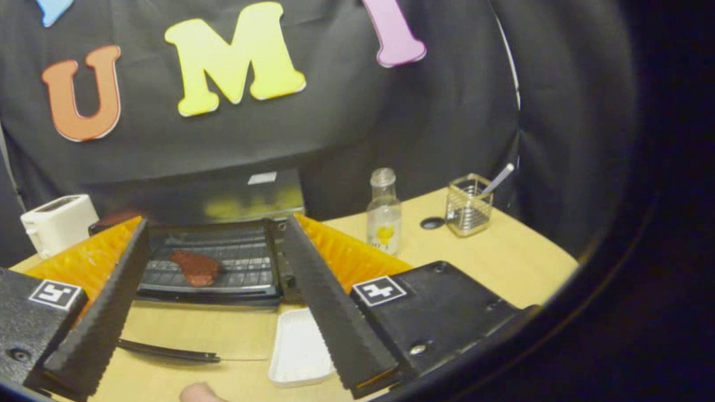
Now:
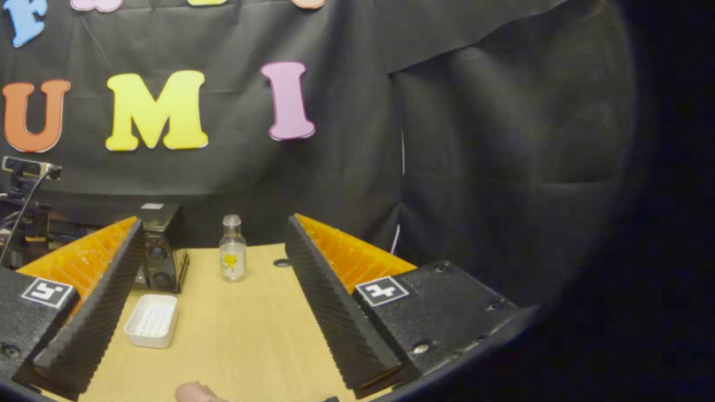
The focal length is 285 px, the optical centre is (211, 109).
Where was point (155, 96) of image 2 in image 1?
[228, 39]
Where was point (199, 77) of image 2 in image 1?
[276, 8]
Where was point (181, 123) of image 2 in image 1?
[267, 65]
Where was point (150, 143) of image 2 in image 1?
[234, 97]
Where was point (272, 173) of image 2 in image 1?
[389, 109]
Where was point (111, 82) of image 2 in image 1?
[169, 35]
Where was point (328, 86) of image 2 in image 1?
[422, 1]
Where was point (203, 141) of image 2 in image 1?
[300, 82]
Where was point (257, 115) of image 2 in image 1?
[357, 40]
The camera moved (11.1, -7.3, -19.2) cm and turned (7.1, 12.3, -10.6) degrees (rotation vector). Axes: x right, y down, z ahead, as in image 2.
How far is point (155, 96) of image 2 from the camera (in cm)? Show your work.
Match in image 1: (228, 39)
Lens distortion: too large to triangulate
Depth by eye: about 98.5 cm
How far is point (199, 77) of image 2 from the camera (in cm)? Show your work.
Match in image 1: (276, 8)
Lens distortion: too large to triangulate
Depth by eye: about 99.8 cm
